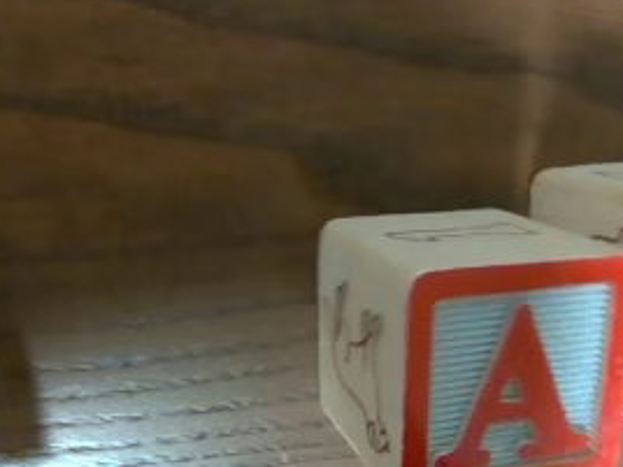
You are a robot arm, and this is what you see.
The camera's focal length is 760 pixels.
- From this vantage point, how far off is the surface at x=152, y=417? Answer in a sentence.
- It's roughly 10.7 cm from the lens.
- What depth does the camera see the surface at x=445, y=291 at? Tell me briefly.
- 8.3 cm from the camera.
- How far is the surface at x=621, y=219 located from the surface at x=445, y=291? Tell me briefly.
- Straight line: 3.2 cm.
- Distance from camera to the surface at x=228, y=389: does it exceed 4.5 cm? Return a boolean.
- true
- Tell me how far into the scene the surface at x=156, y=307 sits, measured from the camera. Tell me briefly.
- About 10.4 cm.
- What depth would a depth sensor at the camera report for the surface at x=101, y=340? Answer in a sentence.
- It's 10.3 cm away.
